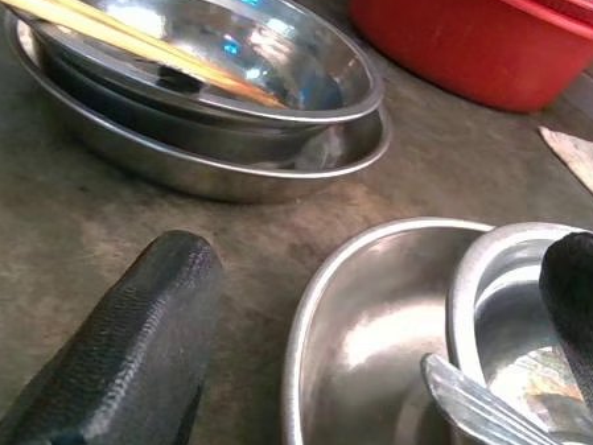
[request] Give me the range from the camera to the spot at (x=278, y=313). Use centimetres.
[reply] 17.7 centimetres.
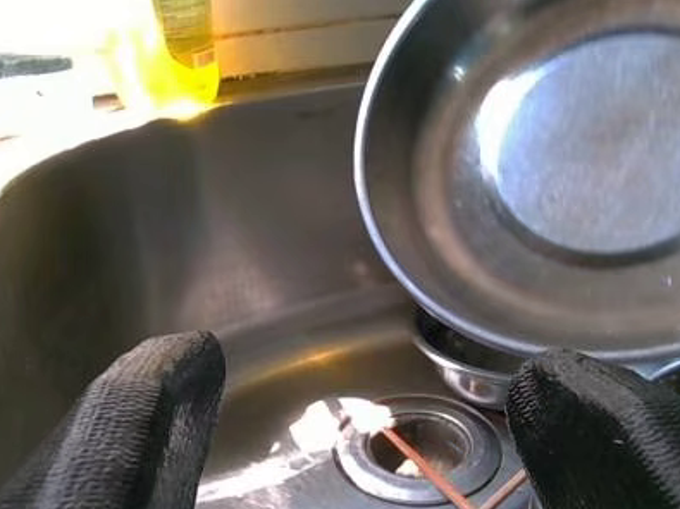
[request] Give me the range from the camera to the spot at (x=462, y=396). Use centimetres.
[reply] 48.3 centimetres.
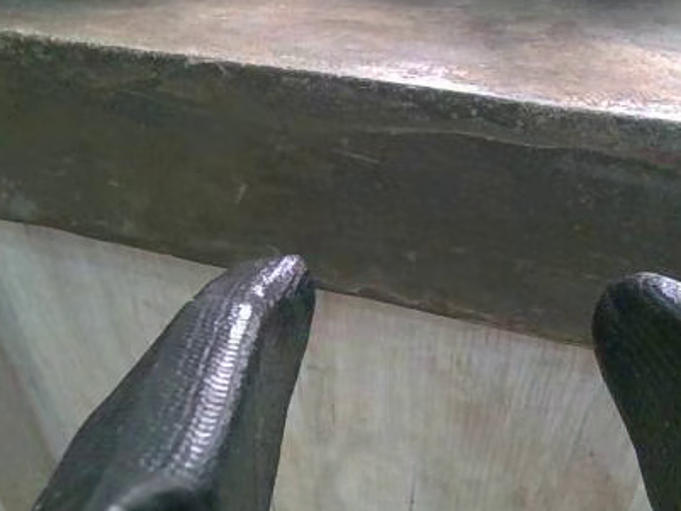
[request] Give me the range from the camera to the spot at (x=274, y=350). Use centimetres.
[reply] 8.4 centimetres.
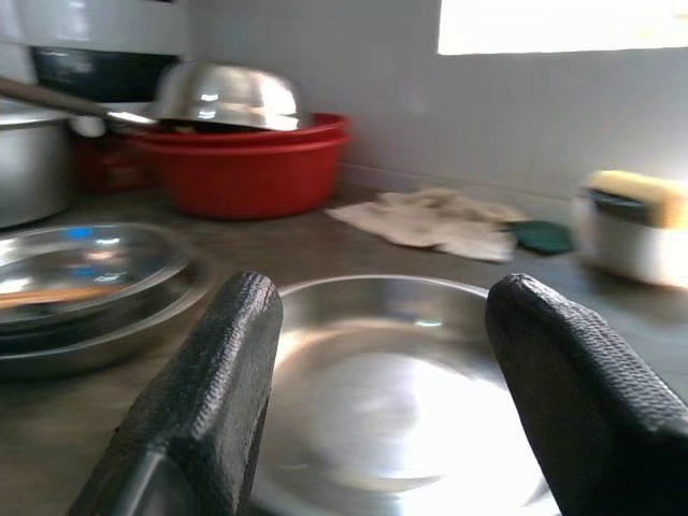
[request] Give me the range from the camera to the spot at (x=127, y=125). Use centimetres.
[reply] 46.6 centimetres.
